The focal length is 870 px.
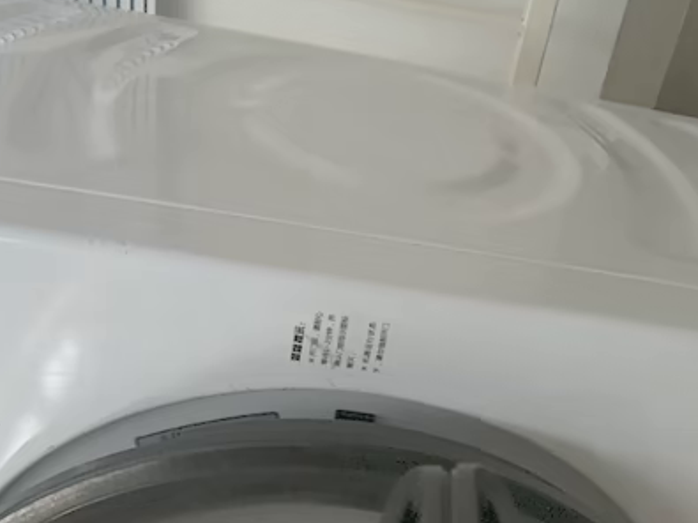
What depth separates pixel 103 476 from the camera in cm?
42.0

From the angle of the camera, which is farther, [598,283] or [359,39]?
[359,39]

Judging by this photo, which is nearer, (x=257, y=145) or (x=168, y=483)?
(x=168, y=483)

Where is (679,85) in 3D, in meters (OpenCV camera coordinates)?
(0.436, -0.233, 1.139)

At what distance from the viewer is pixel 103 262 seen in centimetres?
42.5

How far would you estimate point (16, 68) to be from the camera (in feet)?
2.022

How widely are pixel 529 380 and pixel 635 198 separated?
0.611ft

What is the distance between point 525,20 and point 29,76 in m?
0.766

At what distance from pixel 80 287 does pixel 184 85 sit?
0.795ft

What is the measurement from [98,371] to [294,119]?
235 mm

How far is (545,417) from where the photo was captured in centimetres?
45.4

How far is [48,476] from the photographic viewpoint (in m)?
0.440

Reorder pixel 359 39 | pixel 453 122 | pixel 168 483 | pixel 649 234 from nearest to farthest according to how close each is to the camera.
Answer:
1. pixel 168 483
2. pixel 649 234
3. pixel 453 122
4. pixel 359 39

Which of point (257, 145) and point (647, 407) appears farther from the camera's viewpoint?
point (257, 145)

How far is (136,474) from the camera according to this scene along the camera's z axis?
0.416 m

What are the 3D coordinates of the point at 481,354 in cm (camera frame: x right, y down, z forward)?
(6.8, 4.8, 43.9)

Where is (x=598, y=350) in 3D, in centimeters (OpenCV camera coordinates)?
(12.8, 4.6, 43.6)

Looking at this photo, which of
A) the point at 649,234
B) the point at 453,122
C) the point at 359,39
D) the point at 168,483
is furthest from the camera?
the point at 359,39

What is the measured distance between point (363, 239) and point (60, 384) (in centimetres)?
17.3

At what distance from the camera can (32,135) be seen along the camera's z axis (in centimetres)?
51.5

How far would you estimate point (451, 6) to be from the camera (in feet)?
4.181

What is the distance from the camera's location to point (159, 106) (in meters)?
0.591

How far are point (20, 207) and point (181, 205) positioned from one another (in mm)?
77
